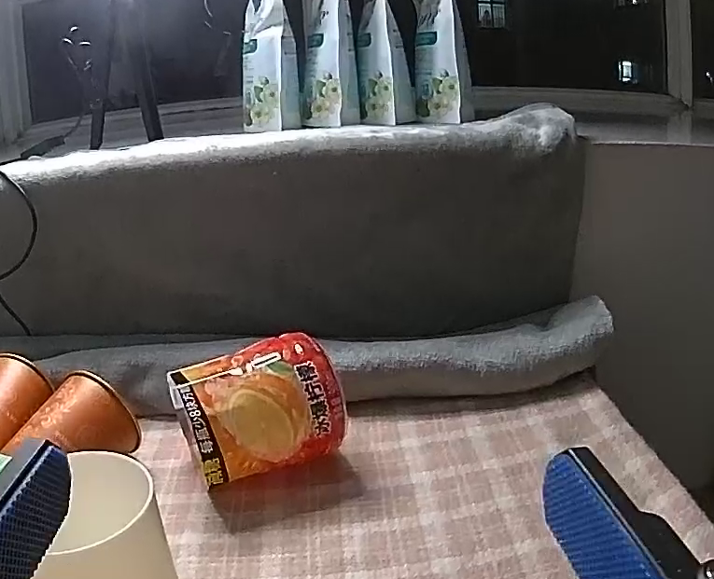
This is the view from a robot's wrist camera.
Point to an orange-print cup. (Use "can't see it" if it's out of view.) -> (x=267, y=415)
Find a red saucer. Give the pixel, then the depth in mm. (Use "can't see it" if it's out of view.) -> can't see it
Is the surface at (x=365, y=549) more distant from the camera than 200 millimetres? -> Yes
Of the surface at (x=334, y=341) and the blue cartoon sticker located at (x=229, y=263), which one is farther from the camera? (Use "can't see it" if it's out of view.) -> can't see it
